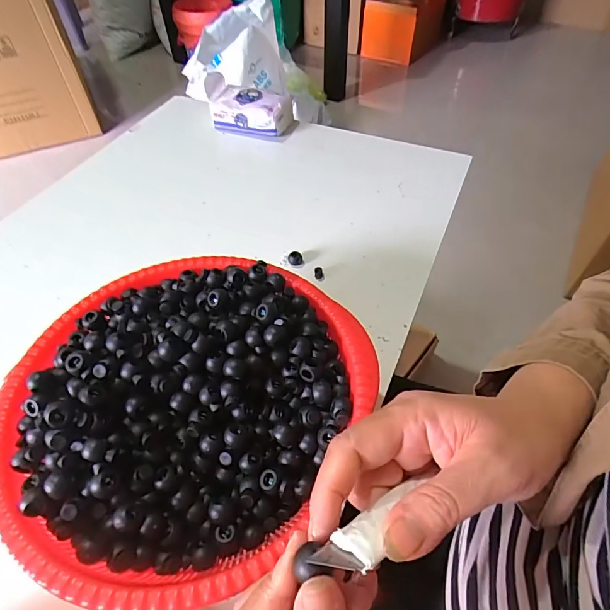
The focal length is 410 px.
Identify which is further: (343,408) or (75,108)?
(75,108)

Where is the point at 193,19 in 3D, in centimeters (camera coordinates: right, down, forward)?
(-46.7, -118.9, 171.3)

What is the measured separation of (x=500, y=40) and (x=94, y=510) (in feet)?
7.80

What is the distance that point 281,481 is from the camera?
0.25m

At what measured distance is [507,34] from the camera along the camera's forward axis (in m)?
1.87

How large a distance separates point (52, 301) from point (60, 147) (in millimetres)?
1314

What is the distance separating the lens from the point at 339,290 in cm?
43.4

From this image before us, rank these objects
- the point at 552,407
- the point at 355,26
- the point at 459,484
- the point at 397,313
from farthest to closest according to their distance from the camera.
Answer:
the point at 355,26
the point at 397,313
the point at 552,407
the point at 459,484

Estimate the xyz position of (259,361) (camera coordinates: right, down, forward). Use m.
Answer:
(-0.031, 0.039, 0.281)

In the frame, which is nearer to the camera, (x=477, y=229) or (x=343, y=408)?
(x=343, y=408)

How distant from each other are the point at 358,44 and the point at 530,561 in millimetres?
2254

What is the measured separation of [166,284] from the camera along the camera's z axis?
32.5cm

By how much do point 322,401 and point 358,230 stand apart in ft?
0.91

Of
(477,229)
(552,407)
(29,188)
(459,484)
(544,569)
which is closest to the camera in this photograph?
(459,484)

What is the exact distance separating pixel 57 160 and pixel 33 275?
126.2 cm

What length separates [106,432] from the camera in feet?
0.83

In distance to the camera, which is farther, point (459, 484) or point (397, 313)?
point (397, 313)

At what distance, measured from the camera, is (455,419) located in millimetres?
187

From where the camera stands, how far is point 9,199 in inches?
59.87

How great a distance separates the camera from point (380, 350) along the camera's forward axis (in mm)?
383

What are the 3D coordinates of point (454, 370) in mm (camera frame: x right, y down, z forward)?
(343, 150, 942)

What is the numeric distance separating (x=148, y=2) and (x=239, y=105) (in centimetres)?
179.6

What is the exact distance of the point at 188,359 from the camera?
10.71 inches
